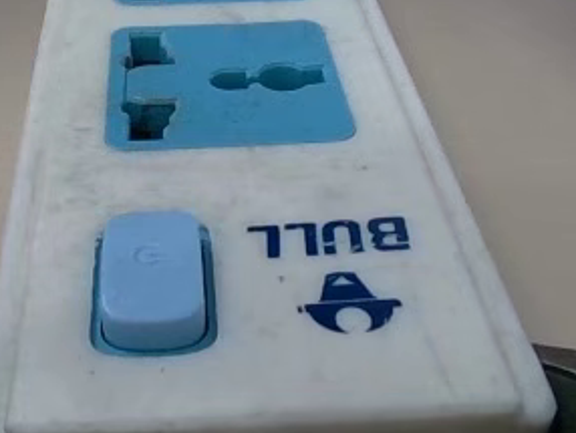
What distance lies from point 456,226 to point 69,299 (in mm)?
44

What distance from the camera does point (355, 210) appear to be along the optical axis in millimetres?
94

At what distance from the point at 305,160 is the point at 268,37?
31 mm

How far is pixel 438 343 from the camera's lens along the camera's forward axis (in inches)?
3.11

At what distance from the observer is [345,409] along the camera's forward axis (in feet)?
0.236

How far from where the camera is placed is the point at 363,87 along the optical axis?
0.382ft

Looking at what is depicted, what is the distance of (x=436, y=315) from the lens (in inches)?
3.23

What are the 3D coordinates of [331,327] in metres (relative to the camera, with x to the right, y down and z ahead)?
(0.004, 0.011, 0.080)

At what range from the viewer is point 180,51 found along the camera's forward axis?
121mm

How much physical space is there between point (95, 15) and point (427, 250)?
72mm

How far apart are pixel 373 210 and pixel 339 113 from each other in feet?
0.069

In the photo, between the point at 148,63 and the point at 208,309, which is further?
the point at 148,63

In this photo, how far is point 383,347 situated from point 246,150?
0.117 feet

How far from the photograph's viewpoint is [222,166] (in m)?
0.100

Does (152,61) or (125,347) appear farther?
(152,61)

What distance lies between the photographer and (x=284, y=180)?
98mm

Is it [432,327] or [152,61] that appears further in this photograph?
[152,61]

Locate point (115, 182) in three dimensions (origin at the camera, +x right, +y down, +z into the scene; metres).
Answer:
(-0.021, -0.004, 0.096)

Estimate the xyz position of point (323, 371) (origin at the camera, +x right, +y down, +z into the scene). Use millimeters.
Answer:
(3, 15, 75)

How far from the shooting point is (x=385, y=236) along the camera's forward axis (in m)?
0.091

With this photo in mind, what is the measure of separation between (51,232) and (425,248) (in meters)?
0.042
